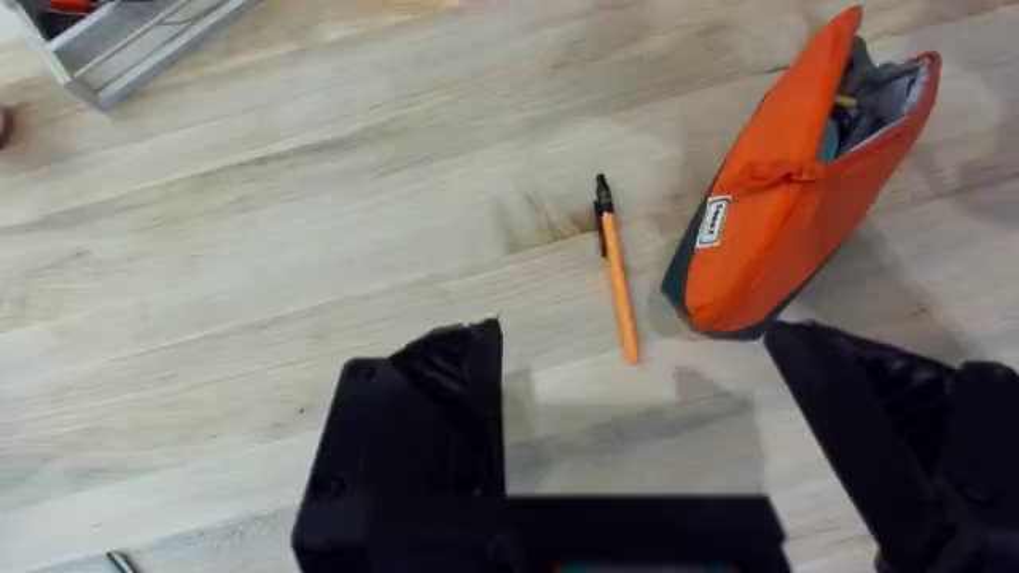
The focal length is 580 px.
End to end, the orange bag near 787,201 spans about 23.0cm.
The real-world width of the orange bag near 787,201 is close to 9.4cm.
